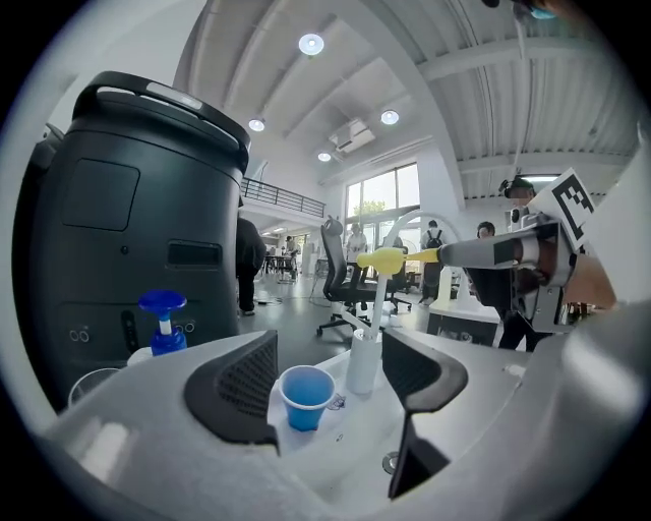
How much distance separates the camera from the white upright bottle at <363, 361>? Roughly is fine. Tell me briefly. 0.2 m, roughly.
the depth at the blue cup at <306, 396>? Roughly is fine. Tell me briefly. 0.2 m.
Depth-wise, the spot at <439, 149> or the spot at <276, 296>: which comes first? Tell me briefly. The spot at <439, 149>.
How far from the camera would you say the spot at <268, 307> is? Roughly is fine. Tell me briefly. Estimated at 2.1 m.
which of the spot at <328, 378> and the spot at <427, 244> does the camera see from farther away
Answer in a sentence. It's the spot at <427, 244>.
